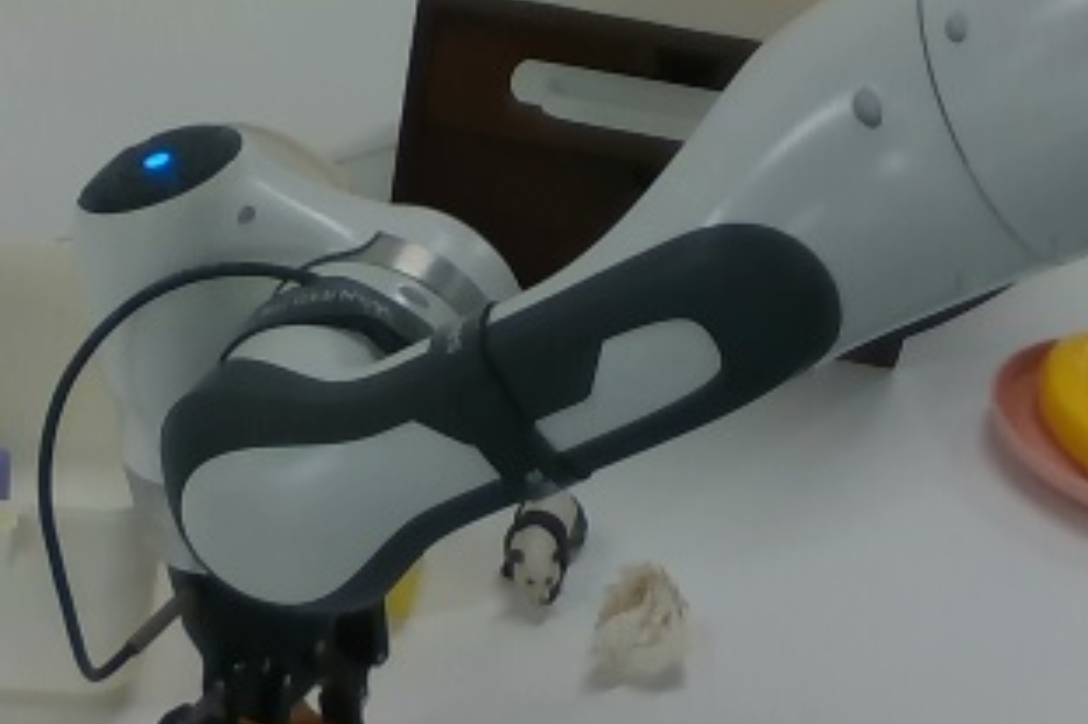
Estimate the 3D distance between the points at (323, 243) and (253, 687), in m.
0.238
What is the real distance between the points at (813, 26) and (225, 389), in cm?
23.2
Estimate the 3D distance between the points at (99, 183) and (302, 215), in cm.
8.1
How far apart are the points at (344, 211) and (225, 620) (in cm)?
20.3
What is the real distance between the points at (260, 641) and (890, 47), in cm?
40.4
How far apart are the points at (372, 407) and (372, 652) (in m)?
0.339
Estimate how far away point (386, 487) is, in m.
0.713
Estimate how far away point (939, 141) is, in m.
0.623
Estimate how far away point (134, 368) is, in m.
0.834
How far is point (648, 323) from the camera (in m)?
0.655
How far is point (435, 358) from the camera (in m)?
0.694
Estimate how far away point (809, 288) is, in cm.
64.2
